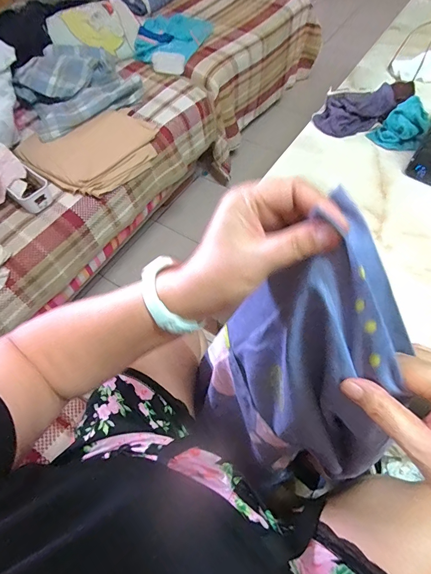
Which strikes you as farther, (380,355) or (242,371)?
(242,371)

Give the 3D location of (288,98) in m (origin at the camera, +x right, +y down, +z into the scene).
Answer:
(0.373, -0.970, 1.778)

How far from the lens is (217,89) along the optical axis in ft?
3.980

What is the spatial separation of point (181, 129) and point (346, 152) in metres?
0.516

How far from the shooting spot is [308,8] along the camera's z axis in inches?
57.78

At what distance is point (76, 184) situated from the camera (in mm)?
911

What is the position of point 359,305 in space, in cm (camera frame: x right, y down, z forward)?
(9.5, 1.2, 22.8)

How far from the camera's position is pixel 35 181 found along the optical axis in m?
0.901

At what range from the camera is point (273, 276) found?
300 mm

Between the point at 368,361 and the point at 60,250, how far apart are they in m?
0.824

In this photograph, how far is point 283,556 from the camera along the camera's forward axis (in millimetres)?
413

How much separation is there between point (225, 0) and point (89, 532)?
186.1cm

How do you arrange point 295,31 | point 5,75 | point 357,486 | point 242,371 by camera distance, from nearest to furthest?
point 242,371, point 357,486, point 5,75, point 295,31

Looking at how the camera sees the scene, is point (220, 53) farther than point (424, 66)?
Yes

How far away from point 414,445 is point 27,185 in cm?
98.3

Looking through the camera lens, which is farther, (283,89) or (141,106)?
(283,89)

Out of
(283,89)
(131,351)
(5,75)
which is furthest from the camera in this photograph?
(283,89)

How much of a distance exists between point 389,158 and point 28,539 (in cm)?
96.0

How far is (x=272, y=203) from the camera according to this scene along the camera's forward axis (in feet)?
0.792

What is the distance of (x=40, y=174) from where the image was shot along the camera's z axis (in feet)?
3.028

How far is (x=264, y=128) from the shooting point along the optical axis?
1669 millimetres

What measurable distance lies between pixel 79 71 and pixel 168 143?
1.259 ft

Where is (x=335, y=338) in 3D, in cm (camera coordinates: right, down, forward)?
(8.7, 3.8, 25.2)
